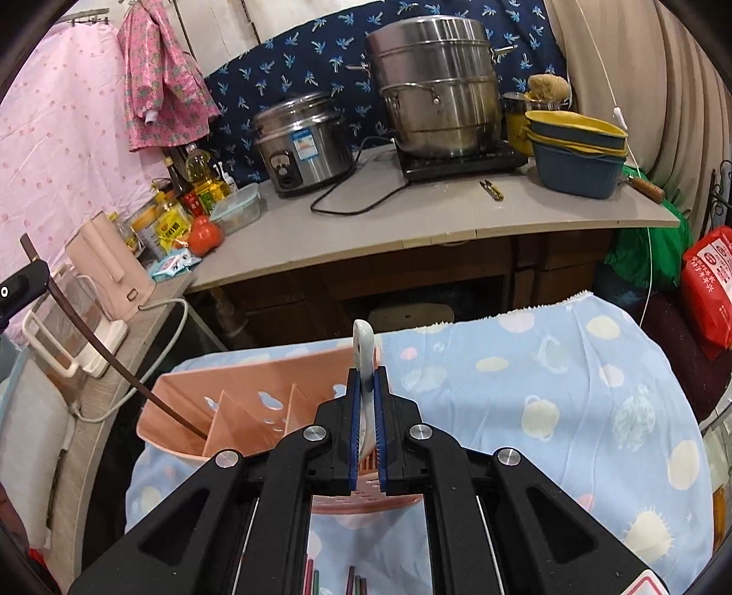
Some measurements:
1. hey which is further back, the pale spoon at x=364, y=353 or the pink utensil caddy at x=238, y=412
The pink utensil caddy
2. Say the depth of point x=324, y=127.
59.4 cm
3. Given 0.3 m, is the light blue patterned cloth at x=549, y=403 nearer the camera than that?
Yes
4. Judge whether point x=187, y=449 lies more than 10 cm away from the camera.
Yes
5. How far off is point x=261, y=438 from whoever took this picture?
20.3 cm
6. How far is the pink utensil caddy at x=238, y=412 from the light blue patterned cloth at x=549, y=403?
25.0 cm
